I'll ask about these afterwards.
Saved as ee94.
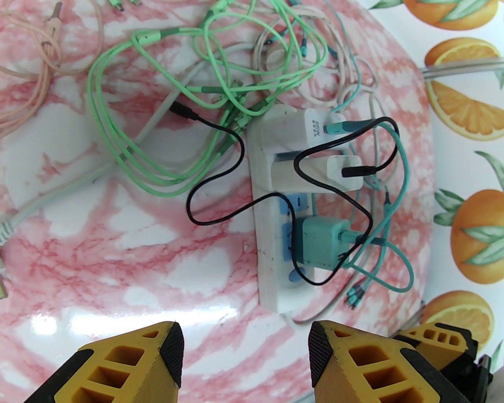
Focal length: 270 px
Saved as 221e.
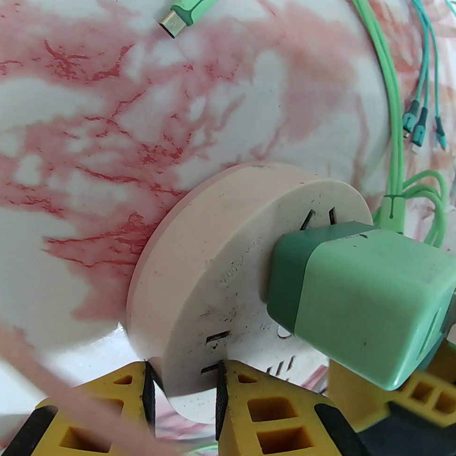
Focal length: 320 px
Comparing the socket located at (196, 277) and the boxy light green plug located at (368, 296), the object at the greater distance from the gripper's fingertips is the boxy light green plug.
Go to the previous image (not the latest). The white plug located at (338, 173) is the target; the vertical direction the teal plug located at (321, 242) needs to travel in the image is up.
